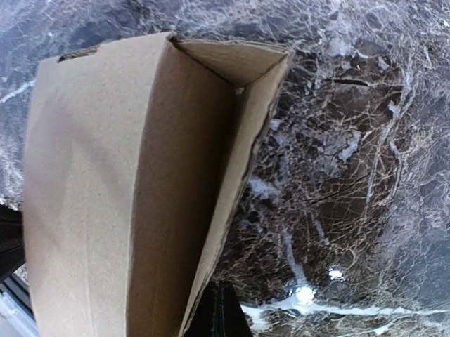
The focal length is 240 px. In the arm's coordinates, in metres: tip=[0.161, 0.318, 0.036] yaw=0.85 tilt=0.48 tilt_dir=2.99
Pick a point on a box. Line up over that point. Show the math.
Box: pixel (148, 126)
Where the gripper would land: (233, 266)
Error right in the image ≈ -0.014 m
Error up in the image ≈ 0.066 m
Image right, in the arm's axes = (cos(yaw), sin(yaw)) = (cos(0.85), sin(0.85)) = (0.660, 0.751)
Image up, in the arm's axes = (-sin(yaw), cos(yaw)) = (-0.751, 0.660)
Move = error right · image right + error up · image up = -0.014 · (0.660, 0.751) + 0.066 · (-0.751, 0.660) = (-0.059, 0.033) m
Target = tip + move = (0.161, 0.318) + (-0.059, 0.033) = (0.102, 0.351) m
Length of the move = √((-0.059)² + 0.033²) = 0.068 m
Already lined up (within 0.02 m)? 0.068 ≥ 0.02, so no
